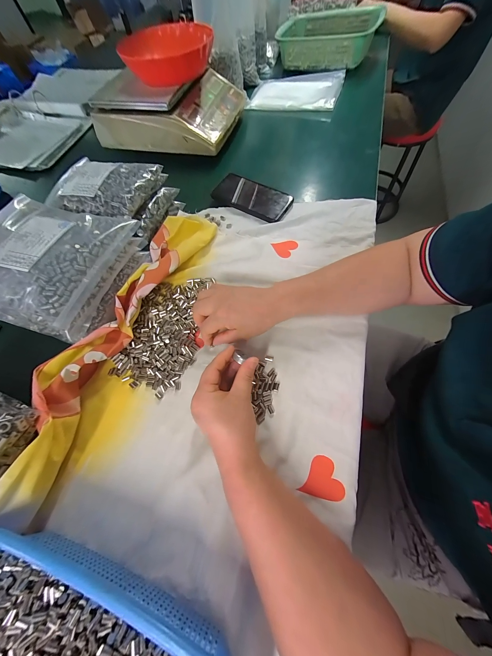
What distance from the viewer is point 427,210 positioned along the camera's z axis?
1.472 m

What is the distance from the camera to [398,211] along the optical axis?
1476 millimetres

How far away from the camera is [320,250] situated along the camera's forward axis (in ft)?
1.284

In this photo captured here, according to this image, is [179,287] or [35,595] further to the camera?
[179,287]

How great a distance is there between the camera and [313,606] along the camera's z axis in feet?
0.518

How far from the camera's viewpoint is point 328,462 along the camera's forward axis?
0.836ft

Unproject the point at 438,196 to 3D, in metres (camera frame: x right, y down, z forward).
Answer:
(1.217, -0.830, 1.397)

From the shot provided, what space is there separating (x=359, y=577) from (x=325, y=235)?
0.438 m

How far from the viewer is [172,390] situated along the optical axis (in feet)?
1.012

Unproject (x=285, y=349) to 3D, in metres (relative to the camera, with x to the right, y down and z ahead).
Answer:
(0.057, 0.032, 0.318)

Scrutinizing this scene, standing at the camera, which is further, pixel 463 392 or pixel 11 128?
pixel 11 128

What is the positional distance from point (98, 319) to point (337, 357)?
1.156 ft

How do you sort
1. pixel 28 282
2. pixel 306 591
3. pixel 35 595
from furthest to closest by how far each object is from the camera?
pixel 28 282 > pixel 35 595 > pixel 306 591

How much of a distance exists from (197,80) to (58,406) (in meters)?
0.749

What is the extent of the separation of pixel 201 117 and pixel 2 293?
1.783 ft

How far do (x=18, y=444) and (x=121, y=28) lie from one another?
175.9 centimetres

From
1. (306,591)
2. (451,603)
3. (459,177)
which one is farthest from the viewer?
(459,177)

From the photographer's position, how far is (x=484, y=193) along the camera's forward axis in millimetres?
1366

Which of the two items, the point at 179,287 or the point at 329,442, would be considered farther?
the point at 179,287

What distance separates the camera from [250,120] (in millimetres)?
643

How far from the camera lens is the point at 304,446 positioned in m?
0.263

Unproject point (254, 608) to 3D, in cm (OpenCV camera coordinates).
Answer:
(0.8, 26.1, 20.6)

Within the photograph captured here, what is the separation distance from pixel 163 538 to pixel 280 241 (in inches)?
17.50
